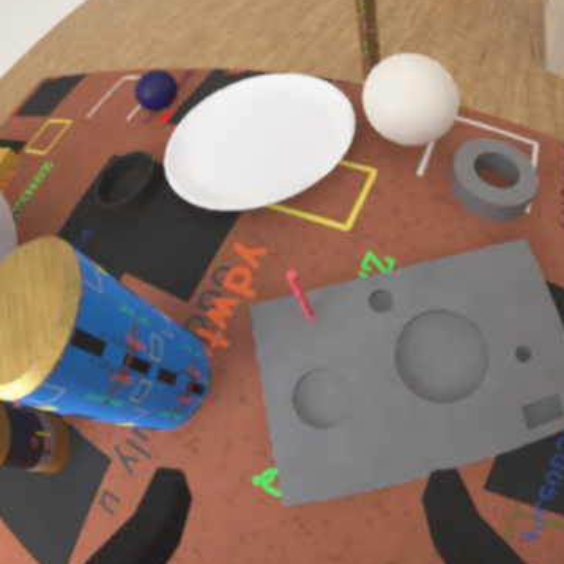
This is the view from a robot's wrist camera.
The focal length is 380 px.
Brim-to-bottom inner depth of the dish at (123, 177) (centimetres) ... 1.5 centimetres
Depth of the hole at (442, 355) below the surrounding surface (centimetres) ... 0.5 centimetres
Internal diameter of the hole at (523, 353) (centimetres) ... 1.0 centimetres
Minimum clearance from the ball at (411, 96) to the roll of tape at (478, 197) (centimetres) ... 1.4 centimetres
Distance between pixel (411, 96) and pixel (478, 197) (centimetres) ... 7.4 centimetres
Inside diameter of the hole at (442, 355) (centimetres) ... 5.2 centimetres
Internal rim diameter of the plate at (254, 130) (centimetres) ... 14.8 centimetres
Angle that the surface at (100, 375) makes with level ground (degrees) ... 90°
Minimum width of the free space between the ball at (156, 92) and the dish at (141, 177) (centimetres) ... 6.0 centimetres
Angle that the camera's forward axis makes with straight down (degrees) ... 28°
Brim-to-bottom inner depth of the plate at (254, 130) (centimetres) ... 0.9 centimetres
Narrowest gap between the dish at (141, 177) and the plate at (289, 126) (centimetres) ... 0.8 centimetres
